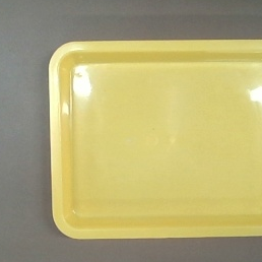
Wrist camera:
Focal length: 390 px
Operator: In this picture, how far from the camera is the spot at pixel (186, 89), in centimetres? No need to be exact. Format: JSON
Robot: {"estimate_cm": 56}
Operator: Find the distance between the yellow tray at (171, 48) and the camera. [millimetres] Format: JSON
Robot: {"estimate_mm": 534}
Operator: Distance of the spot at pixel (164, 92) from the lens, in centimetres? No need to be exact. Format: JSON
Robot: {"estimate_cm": 55}
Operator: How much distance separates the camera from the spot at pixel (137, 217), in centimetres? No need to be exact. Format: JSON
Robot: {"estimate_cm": 55}
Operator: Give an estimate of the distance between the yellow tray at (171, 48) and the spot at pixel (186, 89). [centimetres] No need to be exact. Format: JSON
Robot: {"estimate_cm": 6}
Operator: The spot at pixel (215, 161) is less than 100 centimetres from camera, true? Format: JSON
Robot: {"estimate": true}
